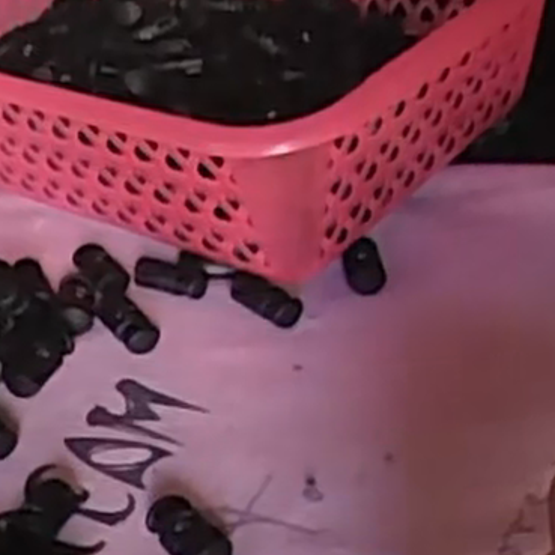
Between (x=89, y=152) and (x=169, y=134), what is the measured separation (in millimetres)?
54

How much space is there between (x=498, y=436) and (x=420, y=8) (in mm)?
235

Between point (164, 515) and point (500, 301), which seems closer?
point (164, 515)

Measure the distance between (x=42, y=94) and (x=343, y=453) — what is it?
166 mm

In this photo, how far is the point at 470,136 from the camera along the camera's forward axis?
0.461 meters

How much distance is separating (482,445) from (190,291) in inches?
4.89

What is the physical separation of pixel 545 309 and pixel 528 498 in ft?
0.319

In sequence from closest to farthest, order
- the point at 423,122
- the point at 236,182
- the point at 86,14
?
the point at 236,182
the point at 423,122
the point at 86,14

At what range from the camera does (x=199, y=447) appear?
35.1 cm

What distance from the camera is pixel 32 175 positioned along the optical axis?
1.500 ft

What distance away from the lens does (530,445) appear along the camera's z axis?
34.6cm

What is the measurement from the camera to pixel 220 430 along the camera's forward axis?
357mm

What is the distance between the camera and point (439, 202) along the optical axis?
0.459 meters

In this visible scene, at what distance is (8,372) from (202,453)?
7.3cm

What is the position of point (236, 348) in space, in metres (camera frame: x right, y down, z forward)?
(-0.014, 0.024, 0.397)

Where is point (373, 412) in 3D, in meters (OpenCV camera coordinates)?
(0.029, 0.042, 0.361)

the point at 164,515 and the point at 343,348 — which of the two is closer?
the point at 164,515

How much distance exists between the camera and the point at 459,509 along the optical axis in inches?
12.76

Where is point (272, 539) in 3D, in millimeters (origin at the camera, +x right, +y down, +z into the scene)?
(-1, 71, 315)

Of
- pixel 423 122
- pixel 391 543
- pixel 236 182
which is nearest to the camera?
pixel 391 543

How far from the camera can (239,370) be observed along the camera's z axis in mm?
385

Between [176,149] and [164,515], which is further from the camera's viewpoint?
[176,149]

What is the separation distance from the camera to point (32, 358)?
37.9 centimetres
